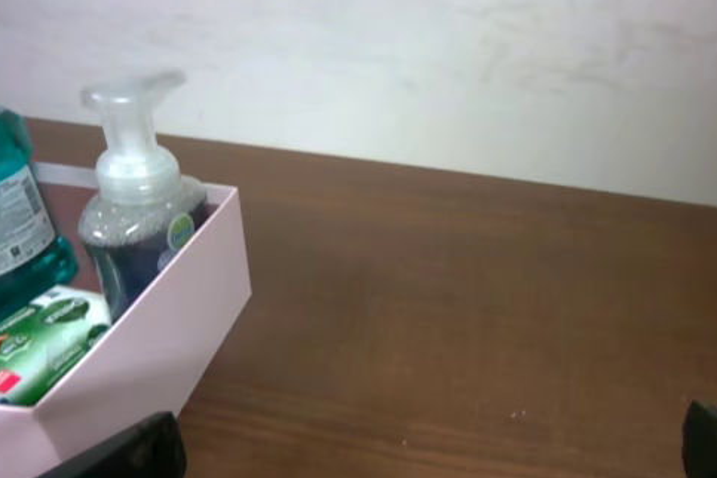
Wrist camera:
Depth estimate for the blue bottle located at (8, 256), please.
309 mm

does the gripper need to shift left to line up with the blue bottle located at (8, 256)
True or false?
True

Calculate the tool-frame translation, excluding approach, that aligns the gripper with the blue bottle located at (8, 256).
Left: 265 mm / down: 54 mm

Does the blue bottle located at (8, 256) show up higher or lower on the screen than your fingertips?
Higher

